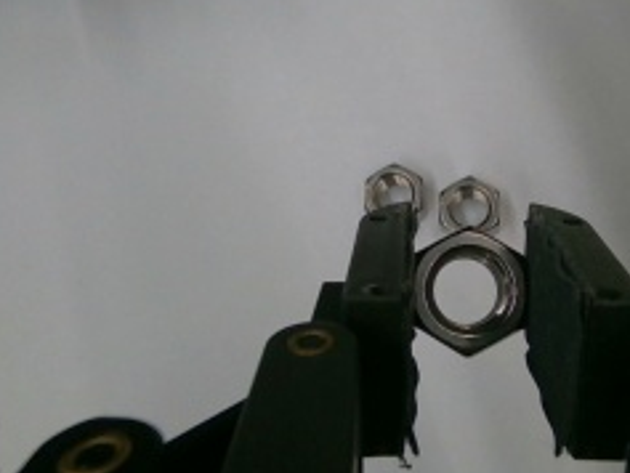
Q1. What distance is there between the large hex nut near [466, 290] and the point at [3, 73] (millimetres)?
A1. Best guess: 225 mm.

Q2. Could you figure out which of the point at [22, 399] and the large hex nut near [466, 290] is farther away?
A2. The point at [22, 399], it's more distant.

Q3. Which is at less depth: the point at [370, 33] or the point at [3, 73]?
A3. The point at [370, 33] is closest.

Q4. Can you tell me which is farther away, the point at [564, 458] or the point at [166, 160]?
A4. The point at [166, 160] is deeper.

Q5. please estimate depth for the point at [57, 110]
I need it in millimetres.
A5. That's 261 mm.

